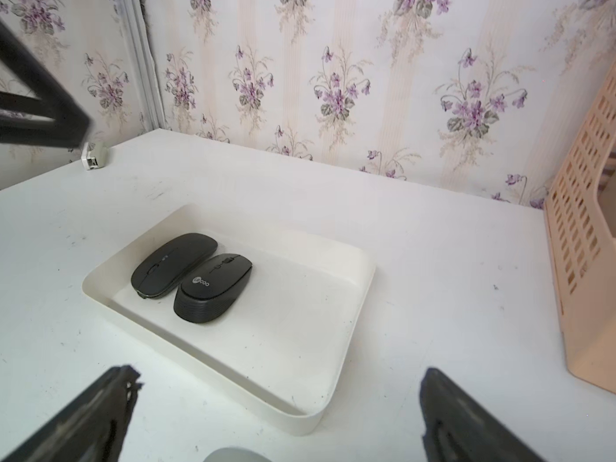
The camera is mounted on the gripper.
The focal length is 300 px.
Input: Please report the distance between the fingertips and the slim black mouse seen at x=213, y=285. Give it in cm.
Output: 22.8 cm
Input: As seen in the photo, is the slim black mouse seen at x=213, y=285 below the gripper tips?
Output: no
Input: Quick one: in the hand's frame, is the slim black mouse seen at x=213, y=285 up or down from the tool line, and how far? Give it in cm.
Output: 11.6 cm down
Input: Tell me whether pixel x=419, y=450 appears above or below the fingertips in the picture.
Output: below
